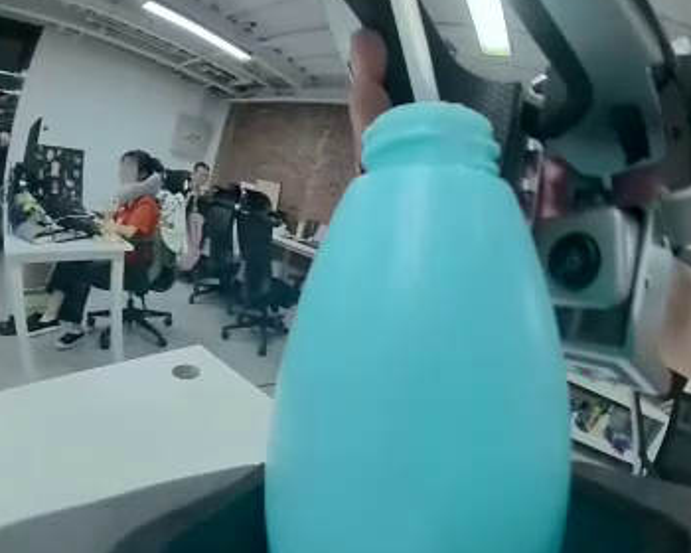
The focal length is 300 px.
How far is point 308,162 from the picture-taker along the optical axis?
14.065 feet

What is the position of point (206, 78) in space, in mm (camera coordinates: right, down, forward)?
(-2385, -3287, 4522)

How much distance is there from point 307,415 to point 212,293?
3.727 meters

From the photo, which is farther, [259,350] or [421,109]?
[259,350]

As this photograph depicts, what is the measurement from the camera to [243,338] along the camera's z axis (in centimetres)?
278.8

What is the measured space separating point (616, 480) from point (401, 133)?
10.9cm

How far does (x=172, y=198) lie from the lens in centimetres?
213.7

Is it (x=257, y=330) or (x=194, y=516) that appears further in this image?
(x=257, y=330)

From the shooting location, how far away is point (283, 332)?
3019 mm

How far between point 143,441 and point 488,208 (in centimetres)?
57.4

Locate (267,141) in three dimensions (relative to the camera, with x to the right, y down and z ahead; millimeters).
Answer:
(-1290, -2178, 4757)

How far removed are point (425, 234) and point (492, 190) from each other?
0.023 meters

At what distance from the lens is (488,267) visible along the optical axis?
5.9cm

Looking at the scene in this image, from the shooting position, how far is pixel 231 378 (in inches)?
26.12

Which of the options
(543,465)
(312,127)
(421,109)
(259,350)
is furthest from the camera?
(312,127)

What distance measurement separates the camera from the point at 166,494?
56mm

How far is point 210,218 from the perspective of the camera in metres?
2.905

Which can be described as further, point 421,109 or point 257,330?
point 257,330

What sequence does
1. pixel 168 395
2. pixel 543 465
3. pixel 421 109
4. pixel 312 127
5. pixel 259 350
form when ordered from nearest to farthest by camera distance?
pixel 543 465, pixel 421 109, pixel 168 395, pixel 259 350, pixel 312 127

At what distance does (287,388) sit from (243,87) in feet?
20.503

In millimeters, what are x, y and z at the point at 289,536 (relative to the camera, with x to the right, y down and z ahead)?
(-17, 63, 59)

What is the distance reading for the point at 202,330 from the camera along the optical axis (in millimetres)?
2698
